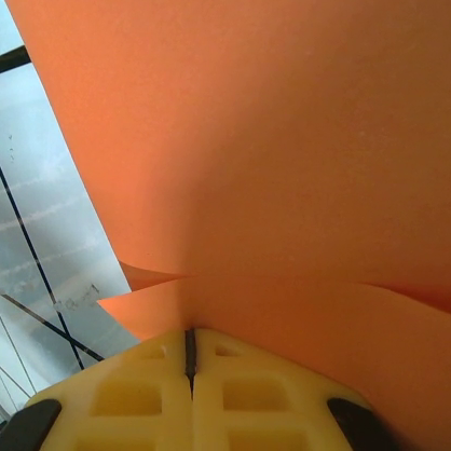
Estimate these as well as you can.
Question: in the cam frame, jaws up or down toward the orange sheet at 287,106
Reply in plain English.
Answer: Nudge it up.

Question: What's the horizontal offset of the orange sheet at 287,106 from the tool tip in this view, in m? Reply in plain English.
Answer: Approximately 0.011m to the right.

